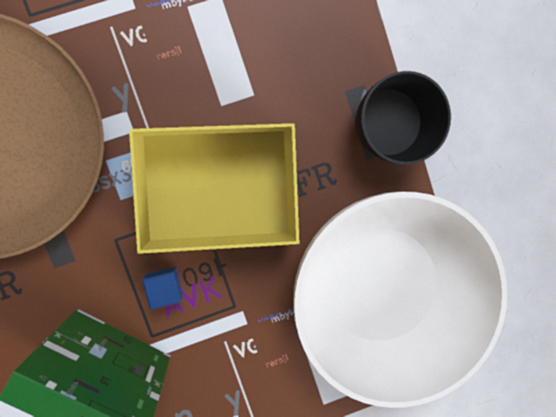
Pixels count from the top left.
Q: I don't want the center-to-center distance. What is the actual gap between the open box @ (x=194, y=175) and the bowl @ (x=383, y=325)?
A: approx. 0.008 m
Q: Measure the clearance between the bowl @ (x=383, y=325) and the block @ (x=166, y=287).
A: approx. 0.083 m
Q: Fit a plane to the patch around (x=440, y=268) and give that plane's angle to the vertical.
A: approx. 54°
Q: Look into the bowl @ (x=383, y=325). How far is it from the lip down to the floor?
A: approx. 0.049 m
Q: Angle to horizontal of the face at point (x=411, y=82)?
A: approx. 82°
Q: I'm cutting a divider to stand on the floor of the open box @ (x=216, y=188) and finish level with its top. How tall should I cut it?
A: approx. 0.047 m
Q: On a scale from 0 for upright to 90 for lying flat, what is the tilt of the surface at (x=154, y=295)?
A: approx. 90°
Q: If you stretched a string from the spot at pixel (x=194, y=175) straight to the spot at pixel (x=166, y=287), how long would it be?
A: approx. 0.087 m
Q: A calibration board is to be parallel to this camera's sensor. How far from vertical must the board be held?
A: approx. 82°
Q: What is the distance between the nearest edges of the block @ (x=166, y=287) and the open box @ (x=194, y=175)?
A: approx. 0.020 m
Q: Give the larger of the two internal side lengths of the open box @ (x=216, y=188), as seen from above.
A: approx. 0.106 m
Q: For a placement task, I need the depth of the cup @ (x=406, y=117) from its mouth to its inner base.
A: approx. 0.038 m
